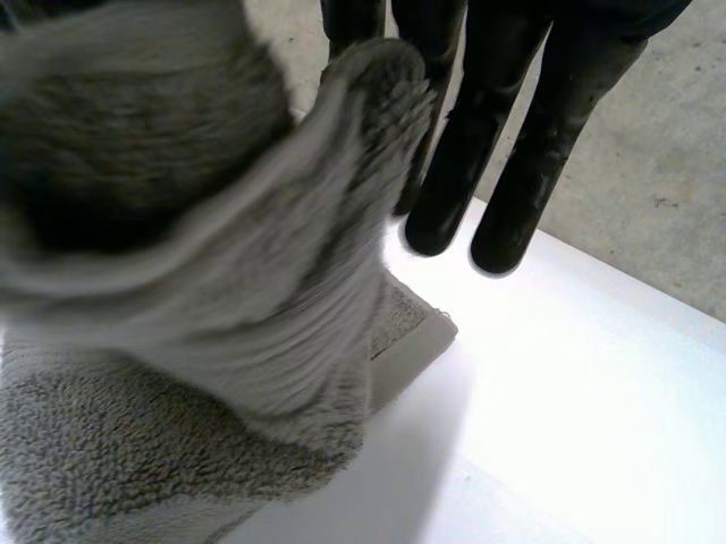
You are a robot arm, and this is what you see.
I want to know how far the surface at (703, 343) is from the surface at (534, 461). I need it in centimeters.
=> 39.4 centimeters
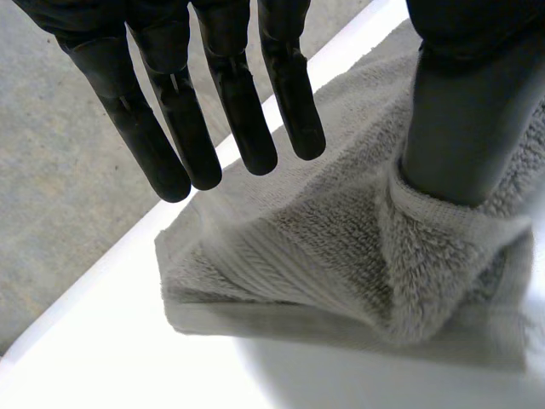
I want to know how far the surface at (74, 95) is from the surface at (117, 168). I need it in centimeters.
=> 14.2 centimeters
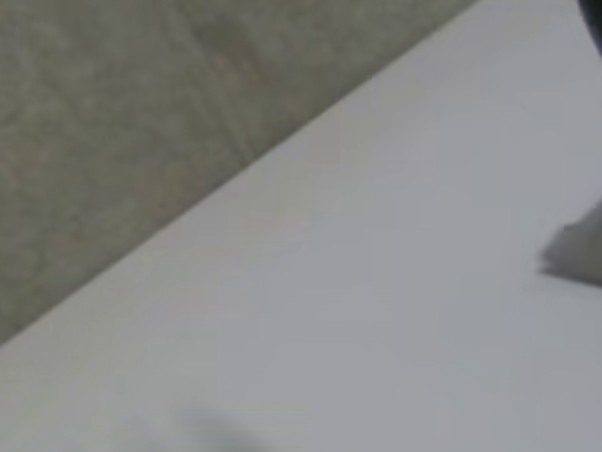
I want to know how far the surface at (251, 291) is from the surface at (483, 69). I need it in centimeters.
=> 25.9 centimeters
